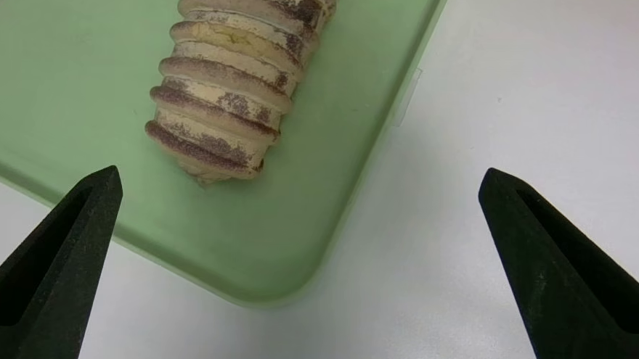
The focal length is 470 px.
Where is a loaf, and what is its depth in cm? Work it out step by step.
Position in the image: (239, 64)
Opposite edges: (171, 27), (304, 70)
Size in the image = √((304 − 171)² + (70 − 27)²) = 140 px
Physical size ≈ 6.3 cm
Distance = focal length × physical size / size in the image = 470 × 6.3 / 140 = 21.1 cm
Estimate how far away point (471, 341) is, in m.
0.212
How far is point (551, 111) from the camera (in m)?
0.216
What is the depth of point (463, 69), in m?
0.225
